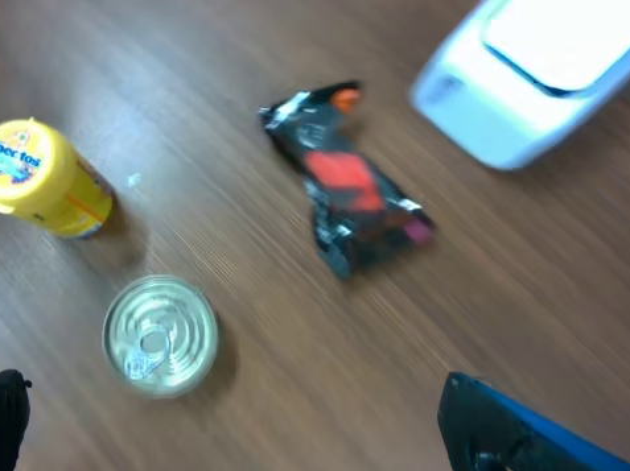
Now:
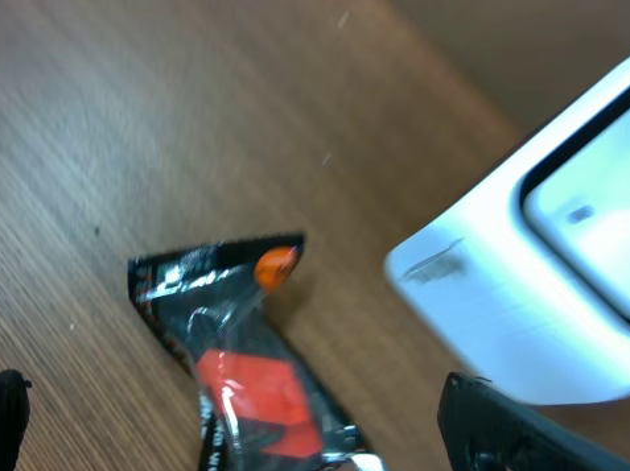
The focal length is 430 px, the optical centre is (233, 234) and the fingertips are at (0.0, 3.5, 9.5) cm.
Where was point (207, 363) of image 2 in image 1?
[311, 157]
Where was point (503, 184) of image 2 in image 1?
[470, 22]
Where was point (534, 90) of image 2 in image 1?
out of view
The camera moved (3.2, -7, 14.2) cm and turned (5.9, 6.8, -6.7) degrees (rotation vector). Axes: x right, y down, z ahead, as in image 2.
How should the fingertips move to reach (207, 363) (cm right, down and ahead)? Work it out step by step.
Match in image 1: (311, 157)
Lens distortion: small
Corrected for the turn = (311, 157) rotated by (-5.9, -6.8, 6.7) degrees = (264, 209)
Disparity in y = 209 - 363 = -154 px
Pixels from centre = 209 - 234 = -25 px
Depth = (focal length * move down - pixels from centre * move ahead) / disparity = (430 * (-7) - (-25) * 14.2) / (-154) = (-3010 - (-355)) / (-154) = -2655 / (-154) = 17.2 cm
Right of the camera = (x - centre x) * depth / focal length = (207 - 233) * 17.2 / 430 = -1.0 cm
Down from the camera = (y - centre y) * depth / focal length = (363 - 234) * 17.2 / 430 = 5.2 cm
Offset = (right, down, depth) - fingertips = (-1.0, 5.2, 17.2) - (0.0, 3.5, 9.5) = (-1.0, 1.7, 7.7) cm
Between the fingers? no
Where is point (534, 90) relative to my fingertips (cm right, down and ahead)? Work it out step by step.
Match in image 1: out of view, so can't triangulate
Estimated depth ~ 23.5 cm
Right of the camera ~ 16.6 cm
Down from the camera ~ -8.0 cm
Offset = (right, down, depth) - fingertips = (16.6, -8.0, 23.5) - (0.0, 3.5, 9.5) = (16.6, -11.5, 14.0) cm
Between the fingers? no
